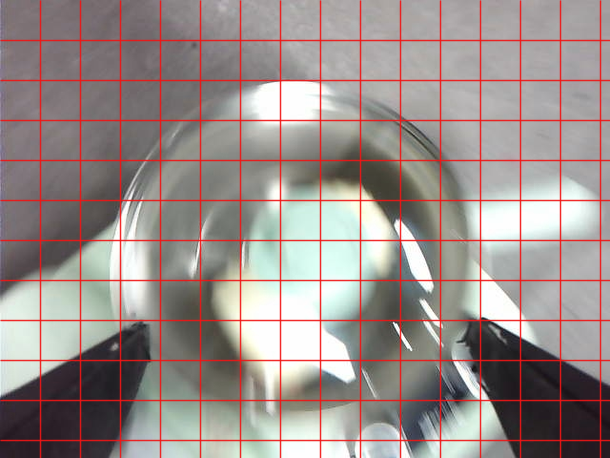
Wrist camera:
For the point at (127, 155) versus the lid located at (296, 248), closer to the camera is the lid located at (296, 248).
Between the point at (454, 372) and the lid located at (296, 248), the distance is seventeen centimetres.
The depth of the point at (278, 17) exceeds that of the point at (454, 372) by eight centimetres.
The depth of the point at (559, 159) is thirty-seven centimetres.
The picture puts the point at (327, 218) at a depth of sixteen centimetres.
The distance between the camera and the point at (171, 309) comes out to twenty centimetres.
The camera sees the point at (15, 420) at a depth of eight centimetres.
